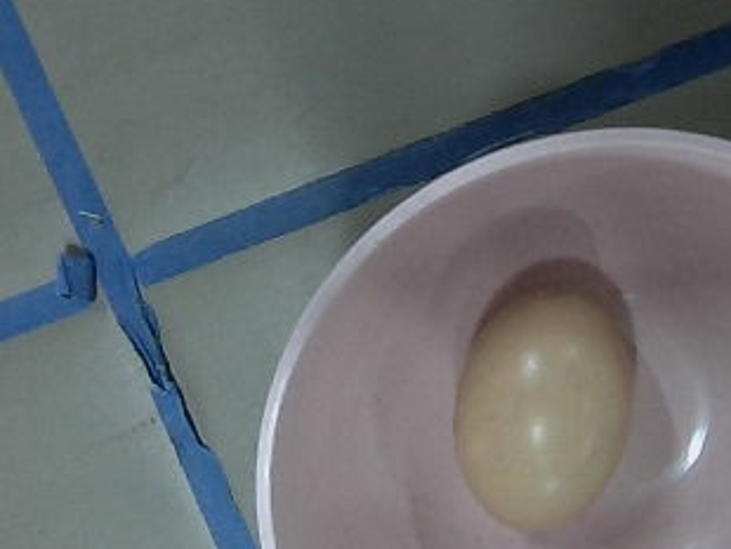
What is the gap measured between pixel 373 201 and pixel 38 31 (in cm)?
9.4

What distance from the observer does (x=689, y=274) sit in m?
0.268

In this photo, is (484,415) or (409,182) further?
(409,182)

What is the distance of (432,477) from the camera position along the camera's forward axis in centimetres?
27.4

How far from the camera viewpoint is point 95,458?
303mm

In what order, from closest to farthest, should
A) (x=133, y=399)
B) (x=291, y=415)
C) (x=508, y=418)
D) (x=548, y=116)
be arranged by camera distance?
(x=291, y=415)
(x=508, y=418)
(x=548, y=116)
(x=133, y=399)

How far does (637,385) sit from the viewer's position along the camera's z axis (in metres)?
0.277

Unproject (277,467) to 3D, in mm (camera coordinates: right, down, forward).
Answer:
(-18, 40, 228)

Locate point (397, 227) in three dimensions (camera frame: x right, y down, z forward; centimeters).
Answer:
(0.6, -0.9, 22.0)

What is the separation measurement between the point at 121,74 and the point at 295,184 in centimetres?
5.1

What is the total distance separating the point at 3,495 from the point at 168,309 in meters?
0.069

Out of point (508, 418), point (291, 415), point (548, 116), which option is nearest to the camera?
point (291, 415)

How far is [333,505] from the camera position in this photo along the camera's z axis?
0.243m

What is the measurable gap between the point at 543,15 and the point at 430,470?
0.118m

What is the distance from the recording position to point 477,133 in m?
0.277

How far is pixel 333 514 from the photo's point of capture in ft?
0.796

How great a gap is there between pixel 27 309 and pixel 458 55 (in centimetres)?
13.1

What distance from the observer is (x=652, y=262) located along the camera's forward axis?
0.269 m

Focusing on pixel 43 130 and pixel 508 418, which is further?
pixel 43 130

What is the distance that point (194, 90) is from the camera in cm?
28.3

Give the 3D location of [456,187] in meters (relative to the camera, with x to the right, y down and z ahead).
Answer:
(0.019, -0.018, 0.223)
